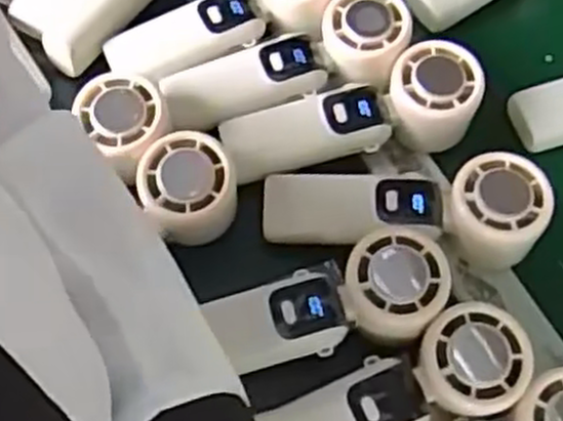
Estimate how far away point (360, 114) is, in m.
0.505
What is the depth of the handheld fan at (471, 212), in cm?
50.2
